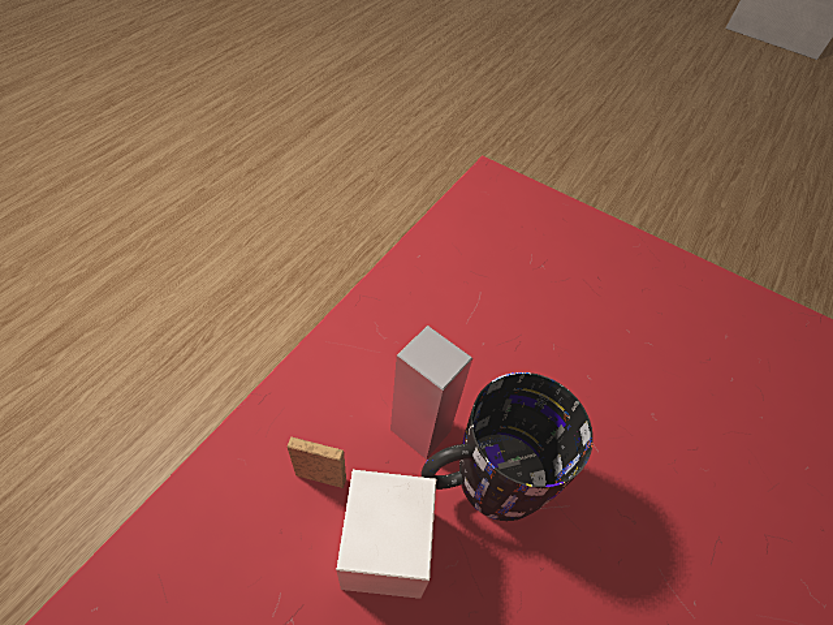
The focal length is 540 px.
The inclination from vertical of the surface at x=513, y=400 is 2°.
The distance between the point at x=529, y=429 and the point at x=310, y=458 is 175 mm.
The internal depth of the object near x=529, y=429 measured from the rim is 94 mm.
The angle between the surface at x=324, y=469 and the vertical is 0°.
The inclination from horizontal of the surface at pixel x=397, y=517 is 0°.
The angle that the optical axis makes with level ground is 54°.
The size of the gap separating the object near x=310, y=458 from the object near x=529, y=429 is 56 mm.
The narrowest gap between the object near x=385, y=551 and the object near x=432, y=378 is 39 mm.
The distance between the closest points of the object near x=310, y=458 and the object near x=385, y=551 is 13 mm.
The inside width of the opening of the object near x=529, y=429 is 79 mm.
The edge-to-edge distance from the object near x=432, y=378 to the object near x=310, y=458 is 54 mm.
